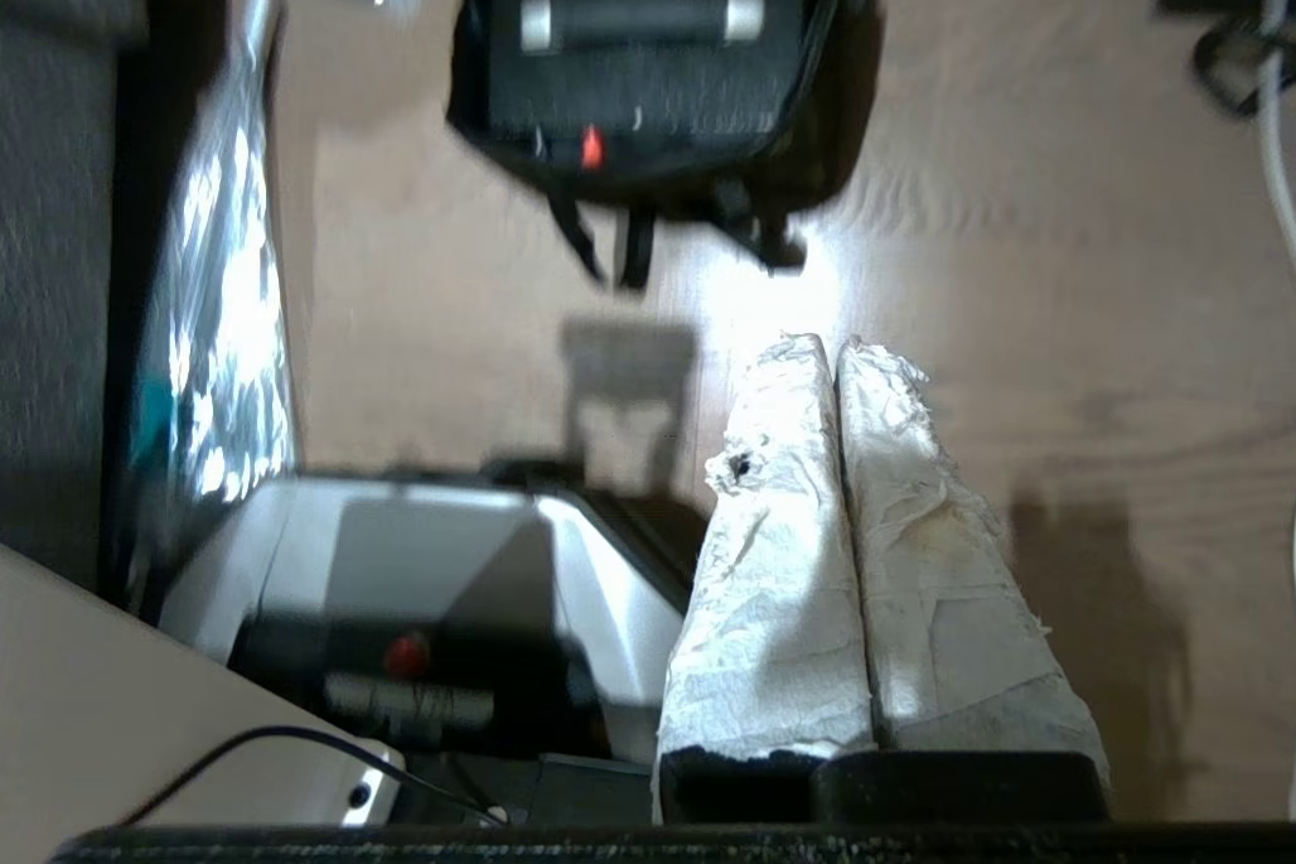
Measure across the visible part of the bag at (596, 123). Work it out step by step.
Physical size ≈ 37.0 cm
Edge pixels: (449, 123), (865, 123)
Apparent size = 865 - 449 = 416 px
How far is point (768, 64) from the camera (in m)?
0.628
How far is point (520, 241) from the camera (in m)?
0.823
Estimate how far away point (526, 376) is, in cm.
83.0
